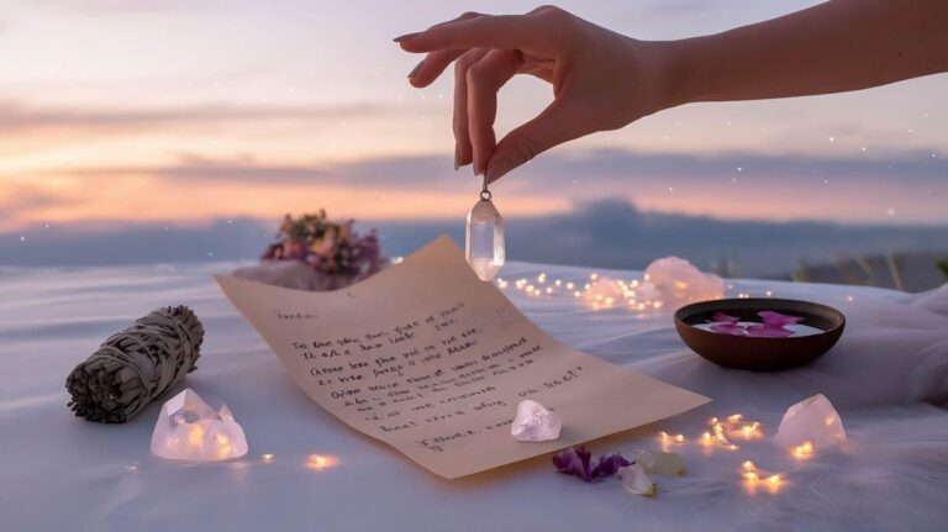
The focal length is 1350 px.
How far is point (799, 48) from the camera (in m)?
0.903
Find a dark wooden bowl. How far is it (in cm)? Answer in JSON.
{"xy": [757, 344], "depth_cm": 88.6}
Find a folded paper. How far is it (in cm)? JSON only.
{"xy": [443, 363], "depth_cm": 92.7}
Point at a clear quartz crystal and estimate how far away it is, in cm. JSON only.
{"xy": [196, 431], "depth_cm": 77.7}
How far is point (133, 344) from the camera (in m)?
0.845
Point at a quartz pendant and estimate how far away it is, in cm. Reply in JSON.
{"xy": [485, 238], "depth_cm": 90.3}
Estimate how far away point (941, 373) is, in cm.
88.3
